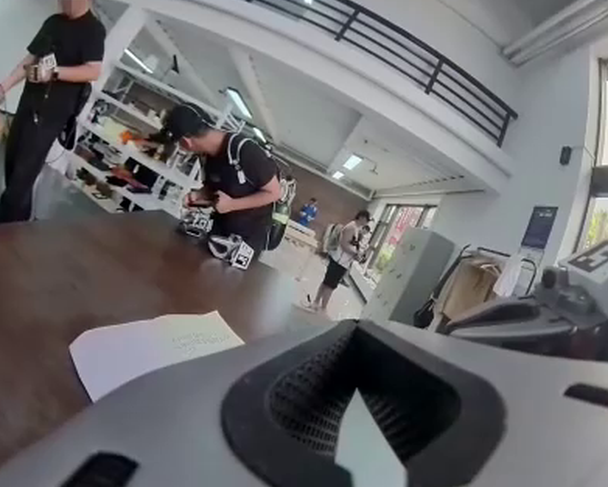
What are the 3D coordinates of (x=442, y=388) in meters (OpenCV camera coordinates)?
(0.038, 0.044, 0.058)

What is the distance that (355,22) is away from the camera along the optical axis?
2.076m

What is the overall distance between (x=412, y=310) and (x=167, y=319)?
3.066m

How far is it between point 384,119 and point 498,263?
190.6 centimetres

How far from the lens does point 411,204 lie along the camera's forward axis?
4.806 meters

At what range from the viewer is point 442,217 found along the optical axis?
3348 millimetres

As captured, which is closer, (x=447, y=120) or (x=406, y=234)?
(x=447, y=120)

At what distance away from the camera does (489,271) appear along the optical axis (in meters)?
1.842

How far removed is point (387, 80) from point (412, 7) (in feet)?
5.265

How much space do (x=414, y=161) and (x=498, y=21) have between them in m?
2.653

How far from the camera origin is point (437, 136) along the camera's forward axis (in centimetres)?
211.7

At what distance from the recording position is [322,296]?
3640 mm

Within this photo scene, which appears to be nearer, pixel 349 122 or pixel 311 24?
pixel 311 24

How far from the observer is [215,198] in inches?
46.81

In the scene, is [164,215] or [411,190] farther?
[411,190]

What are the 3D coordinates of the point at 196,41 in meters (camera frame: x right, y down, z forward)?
(-1.889, -3.099, 2.881)

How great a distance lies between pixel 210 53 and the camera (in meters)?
3.121

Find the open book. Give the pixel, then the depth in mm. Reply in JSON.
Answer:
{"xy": [153, 347], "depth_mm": 404}
